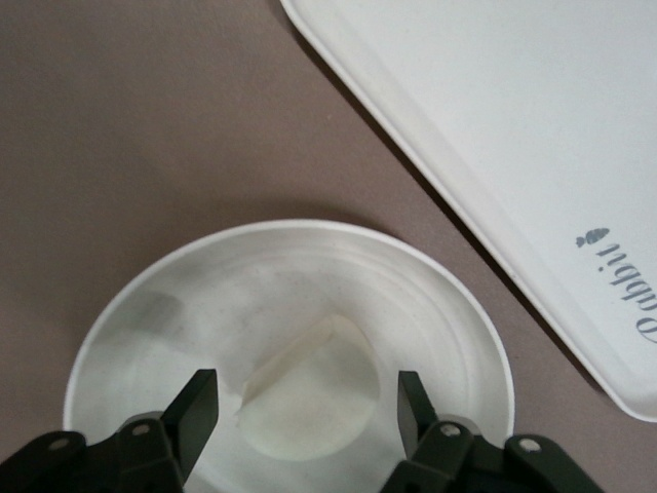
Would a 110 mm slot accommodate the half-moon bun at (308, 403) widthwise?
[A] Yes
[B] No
A
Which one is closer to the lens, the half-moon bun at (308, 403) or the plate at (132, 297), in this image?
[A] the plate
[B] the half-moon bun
A
